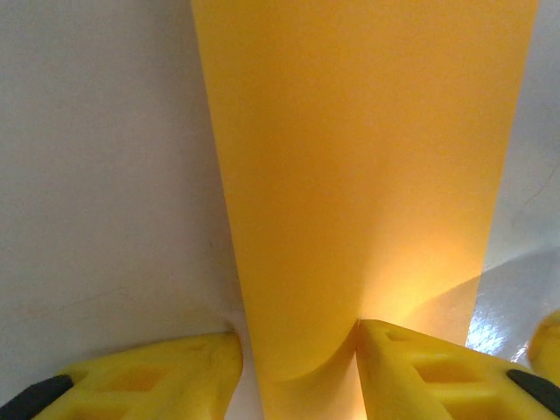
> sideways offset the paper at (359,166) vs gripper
Right: 0.7 inches
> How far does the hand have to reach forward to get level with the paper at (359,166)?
0.3 inches
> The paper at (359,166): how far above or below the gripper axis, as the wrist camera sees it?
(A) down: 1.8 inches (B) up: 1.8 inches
(B)
